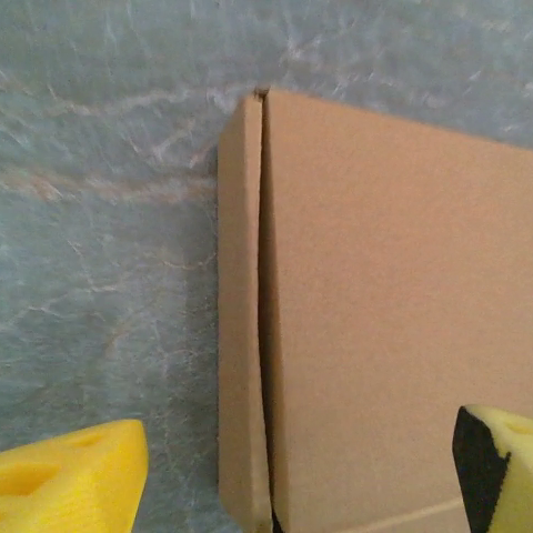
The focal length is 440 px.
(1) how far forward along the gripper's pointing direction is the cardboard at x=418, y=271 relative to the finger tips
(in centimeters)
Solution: Looking down the gripper's axis, the fingertips are behind the cardboard by 7.7 cm.
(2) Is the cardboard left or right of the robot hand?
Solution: In the photo, the cardboard is found to the right of the gripper.
